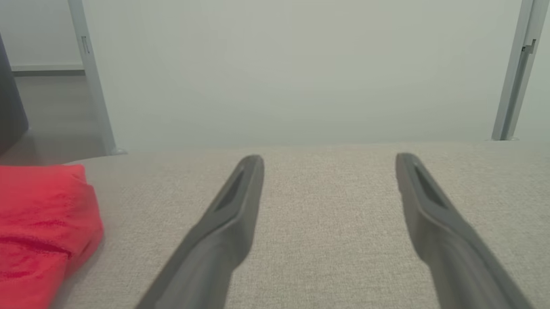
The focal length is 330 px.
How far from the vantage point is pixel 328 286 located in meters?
0.261

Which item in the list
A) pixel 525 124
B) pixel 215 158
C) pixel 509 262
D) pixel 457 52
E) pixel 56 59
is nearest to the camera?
pixel 509 262

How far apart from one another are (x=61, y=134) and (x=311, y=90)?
4.547 ft

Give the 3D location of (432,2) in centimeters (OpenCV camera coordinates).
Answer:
(33.6, -33.0, 65.8)

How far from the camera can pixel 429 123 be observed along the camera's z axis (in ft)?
2.563

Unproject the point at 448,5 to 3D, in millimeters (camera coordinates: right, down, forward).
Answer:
(373, -327, 658)

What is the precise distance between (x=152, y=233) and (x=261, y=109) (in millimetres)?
492

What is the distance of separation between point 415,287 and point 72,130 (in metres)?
1.834

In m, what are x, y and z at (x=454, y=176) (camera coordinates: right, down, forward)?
(0.223, 0.029, 0.388)

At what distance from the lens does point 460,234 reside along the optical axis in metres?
0.067

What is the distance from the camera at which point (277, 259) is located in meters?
0.291

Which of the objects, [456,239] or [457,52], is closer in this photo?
[456,239]

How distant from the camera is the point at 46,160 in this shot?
1.448 m

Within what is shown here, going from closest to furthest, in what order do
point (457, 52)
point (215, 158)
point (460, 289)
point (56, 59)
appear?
point (460, 289), point (215, 158), point (457, 52), point (56, 59)

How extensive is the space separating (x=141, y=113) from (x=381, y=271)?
2.278 ft

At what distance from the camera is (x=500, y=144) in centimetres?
47.7

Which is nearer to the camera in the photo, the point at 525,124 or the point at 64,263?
the point at 64,263

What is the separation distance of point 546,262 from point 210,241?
1.028 ft

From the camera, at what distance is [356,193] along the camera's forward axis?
1.211ft

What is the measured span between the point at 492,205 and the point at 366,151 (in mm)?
191

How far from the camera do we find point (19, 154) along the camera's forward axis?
150.5 cm

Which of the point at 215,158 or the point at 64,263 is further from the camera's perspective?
the point at 215,158

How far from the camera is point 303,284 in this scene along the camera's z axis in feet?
0.869
